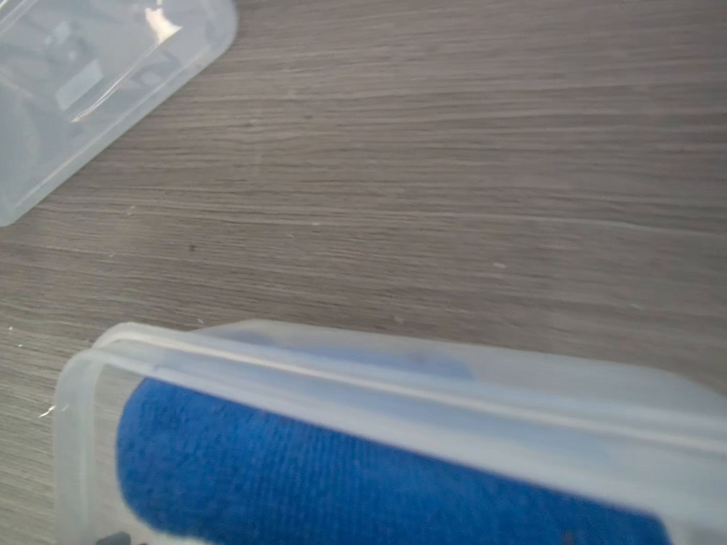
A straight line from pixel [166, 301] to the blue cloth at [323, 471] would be 13.6 cm long.
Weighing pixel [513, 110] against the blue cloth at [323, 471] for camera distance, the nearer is the blue cloth at [323, 471].
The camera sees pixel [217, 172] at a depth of 16.0 cm.
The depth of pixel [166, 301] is 16.0 cm.
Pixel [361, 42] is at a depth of 15.7 cm.
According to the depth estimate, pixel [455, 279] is 14.9 cm from the camera.
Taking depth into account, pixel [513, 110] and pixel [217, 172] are 14.9 cm apart.
